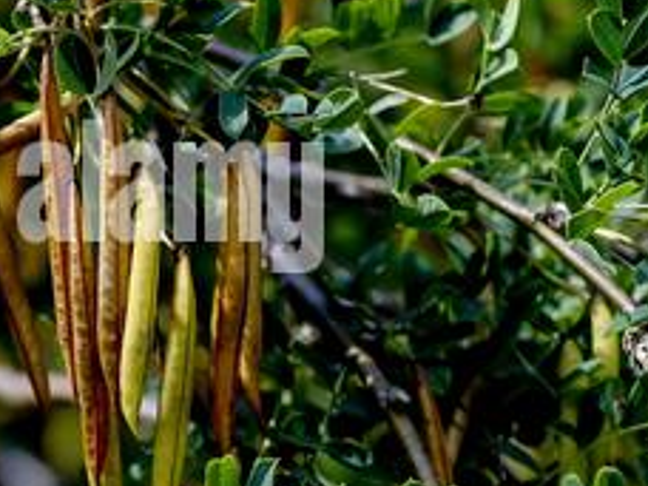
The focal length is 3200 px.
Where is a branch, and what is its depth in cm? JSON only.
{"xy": [399, 427], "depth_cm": 34.8}
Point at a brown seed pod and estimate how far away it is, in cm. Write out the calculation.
Position in the image: (109, 245)
Edge pixels: (109, 95), (112, 387)
Size in pixels = √((112 - 109)² + (387 - 95)²) = 292 px
Actual size ≈ 2.9 cm
Depth = focal length · actual size / size in pixels = 3200 · 2.9 / 292 = 31.8 cm
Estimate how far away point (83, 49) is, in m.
0.319
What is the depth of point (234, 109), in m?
0.329
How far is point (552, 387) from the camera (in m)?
0.354
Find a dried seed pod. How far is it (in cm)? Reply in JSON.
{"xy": [75, 305], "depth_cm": 31.2}
